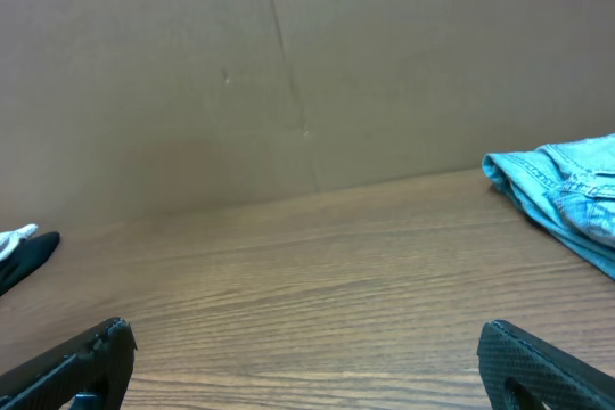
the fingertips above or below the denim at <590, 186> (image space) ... below
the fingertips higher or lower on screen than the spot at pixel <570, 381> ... higher
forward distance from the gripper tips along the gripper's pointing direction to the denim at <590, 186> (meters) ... 0.242
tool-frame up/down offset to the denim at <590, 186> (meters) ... 0.054 down
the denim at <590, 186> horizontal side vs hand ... right
